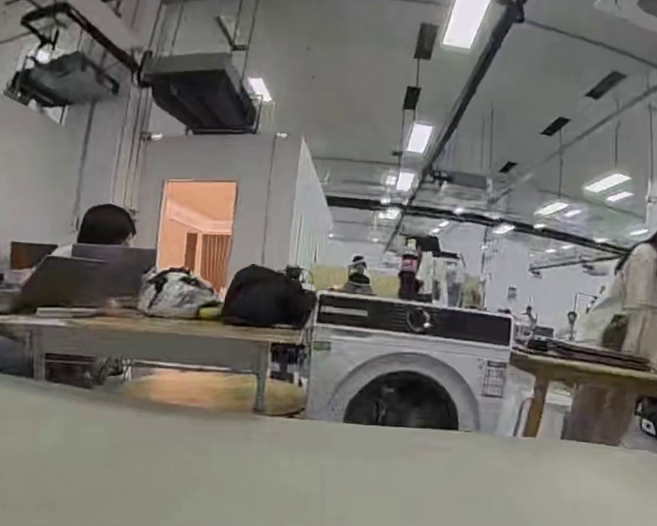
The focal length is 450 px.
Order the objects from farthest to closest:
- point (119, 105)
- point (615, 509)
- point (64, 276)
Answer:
point (119, 105)
point (64, 276)
point (615, 509)

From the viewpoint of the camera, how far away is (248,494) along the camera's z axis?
0.503 metres

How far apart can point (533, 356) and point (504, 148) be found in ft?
25.967

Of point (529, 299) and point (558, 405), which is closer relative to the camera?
point (558, 405)

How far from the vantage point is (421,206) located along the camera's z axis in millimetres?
8112

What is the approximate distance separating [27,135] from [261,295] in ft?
17.679

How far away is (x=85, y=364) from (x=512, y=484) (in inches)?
59.73

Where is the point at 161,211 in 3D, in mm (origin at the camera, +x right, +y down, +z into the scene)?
(-2350, -816, 6220)

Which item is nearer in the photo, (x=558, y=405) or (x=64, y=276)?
(x=64, y=276)

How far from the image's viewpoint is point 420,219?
7950 millimetres

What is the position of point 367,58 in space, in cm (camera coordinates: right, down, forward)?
(61.7, -338.6, 704.1)

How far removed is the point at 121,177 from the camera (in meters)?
5.846

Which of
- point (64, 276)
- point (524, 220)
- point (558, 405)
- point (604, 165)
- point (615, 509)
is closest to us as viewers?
point (615, 509)

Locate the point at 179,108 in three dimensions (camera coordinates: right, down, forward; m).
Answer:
(-1.854, -2.060, 5.511)

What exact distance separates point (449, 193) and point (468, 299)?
23.373ft

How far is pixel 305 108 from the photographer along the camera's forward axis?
7785mm

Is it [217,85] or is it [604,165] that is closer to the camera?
[217,85]

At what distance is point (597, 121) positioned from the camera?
682.6cm

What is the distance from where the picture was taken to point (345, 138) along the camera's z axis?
8.048 metres

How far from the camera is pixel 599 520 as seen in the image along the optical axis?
1.585 feet

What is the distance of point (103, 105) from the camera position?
5.698 meters

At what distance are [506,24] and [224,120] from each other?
3.726 meters

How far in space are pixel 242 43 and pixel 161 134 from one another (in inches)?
73.80
